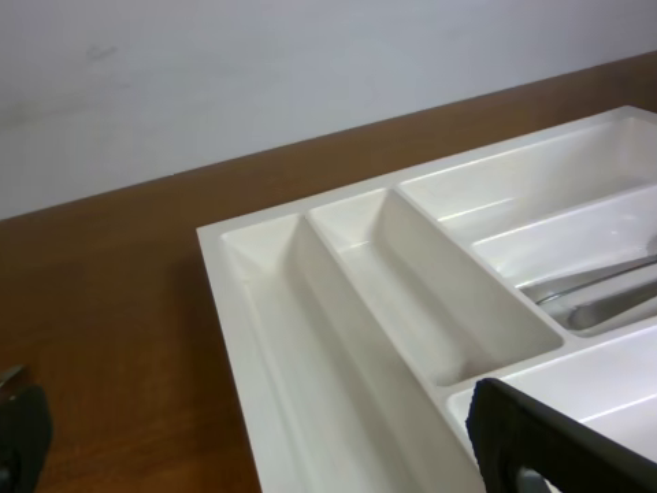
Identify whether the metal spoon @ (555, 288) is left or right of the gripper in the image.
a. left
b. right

b

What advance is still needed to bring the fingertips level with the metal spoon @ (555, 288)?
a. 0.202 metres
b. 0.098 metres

a

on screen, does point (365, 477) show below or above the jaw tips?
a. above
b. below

b

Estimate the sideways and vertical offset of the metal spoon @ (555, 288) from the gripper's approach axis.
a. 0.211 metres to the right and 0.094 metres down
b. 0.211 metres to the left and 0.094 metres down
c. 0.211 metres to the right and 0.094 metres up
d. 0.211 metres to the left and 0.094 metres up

a

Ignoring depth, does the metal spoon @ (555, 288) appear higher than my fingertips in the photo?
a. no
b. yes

b

